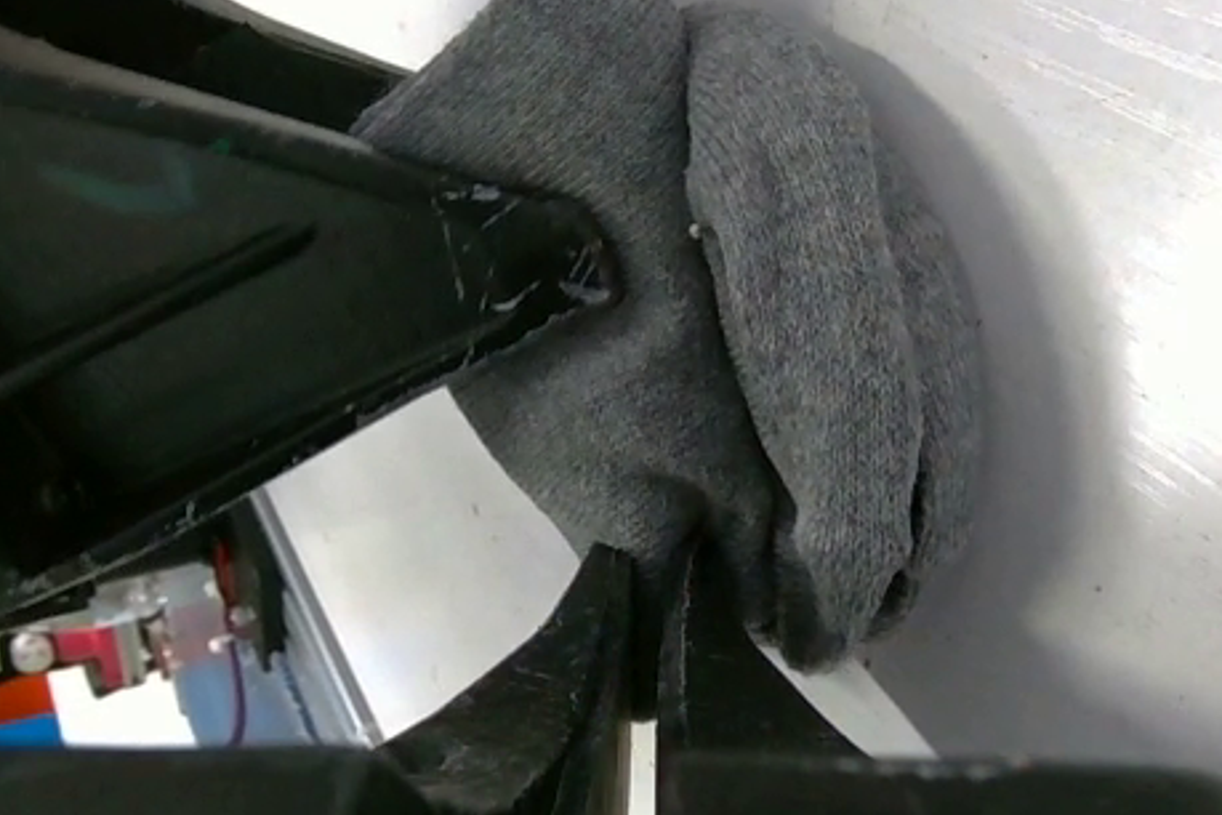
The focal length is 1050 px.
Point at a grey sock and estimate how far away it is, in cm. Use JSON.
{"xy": [762, 390], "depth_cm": 12.2}
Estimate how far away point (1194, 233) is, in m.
0.093
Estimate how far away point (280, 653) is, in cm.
51.6
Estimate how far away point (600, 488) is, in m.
0.136
